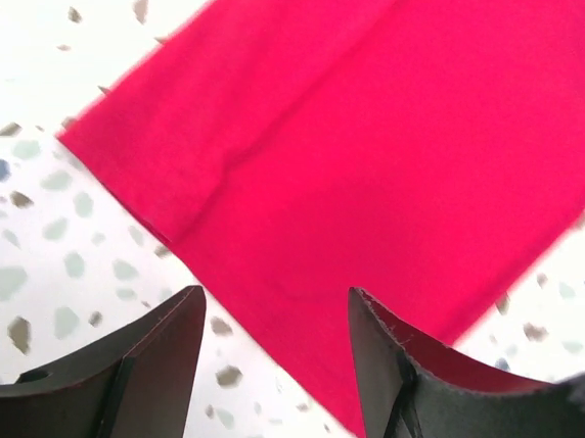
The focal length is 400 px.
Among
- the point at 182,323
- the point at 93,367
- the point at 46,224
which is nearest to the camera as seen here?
the point at 93,367

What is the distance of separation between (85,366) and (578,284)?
0.37 m

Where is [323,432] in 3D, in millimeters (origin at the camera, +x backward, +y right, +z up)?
(-306, 24, -167)

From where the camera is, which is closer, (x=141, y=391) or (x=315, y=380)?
(x=141, y=391)

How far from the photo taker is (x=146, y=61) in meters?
0.30

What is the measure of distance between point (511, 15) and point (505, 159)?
115mm

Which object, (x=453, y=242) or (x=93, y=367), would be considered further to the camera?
(x=453, y=242)

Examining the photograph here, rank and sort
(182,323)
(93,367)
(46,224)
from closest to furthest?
(93,367) < (182,323) < (46,224)

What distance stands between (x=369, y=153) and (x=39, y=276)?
26.6cm

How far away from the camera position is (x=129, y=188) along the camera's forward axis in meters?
0.30

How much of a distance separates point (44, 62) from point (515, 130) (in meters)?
0.37

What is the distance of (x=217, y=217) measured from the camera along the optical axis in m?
0.30

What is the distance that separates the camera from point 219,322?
30.3 cm

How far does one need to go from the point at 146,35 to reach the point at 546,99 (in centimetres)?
31.8

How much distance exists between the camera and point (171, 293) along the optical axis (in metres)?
0.30

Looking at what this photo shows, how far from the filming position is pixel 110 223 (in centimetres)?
30.0

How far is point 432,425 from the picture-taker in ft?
0.20

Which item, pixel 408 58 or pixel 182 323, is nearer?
pixel 182 323

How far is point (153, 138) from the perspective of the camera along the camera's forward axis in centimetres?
29.8

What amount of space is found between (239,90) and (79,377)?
26.5 cm

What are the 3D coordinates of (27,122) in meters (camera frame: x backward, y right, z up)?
(-0.297, -0.197, 0.072)

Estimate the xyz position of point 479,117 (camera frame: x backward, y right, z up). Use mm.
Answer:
(-315, 148, 80)

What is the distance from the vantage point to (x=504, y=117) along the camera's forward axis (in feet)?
1.04
